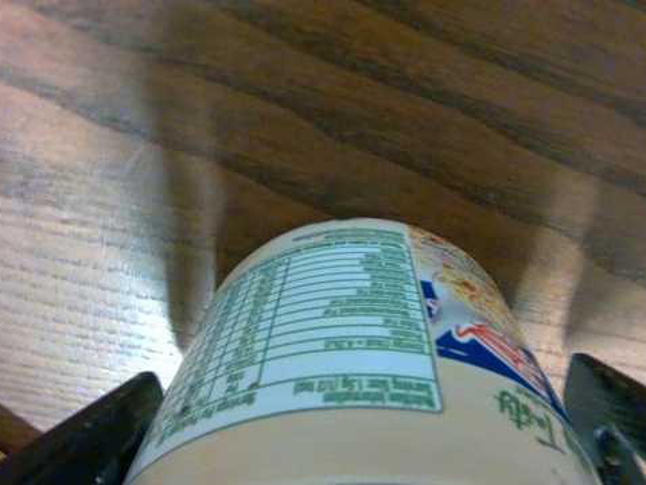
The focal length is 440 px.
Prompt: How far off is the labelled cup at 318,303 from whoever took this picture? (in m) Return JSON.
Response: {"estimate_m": 0.064}

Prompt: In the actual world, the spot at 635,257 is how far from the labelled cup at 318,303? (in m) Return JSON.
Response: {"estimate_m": 0.074}

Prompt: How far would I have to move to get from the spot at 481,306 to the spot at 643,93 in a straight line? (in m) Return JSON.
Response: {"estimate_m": 0.050}

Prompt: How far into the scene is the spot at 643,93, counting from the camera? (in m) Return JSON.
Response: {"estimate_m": 0.075}

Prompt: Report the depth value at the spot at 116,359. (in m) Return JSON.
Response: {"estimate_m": 0.112}

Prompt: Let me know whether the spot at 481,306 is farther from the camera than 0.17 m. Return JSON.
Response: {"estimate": false}

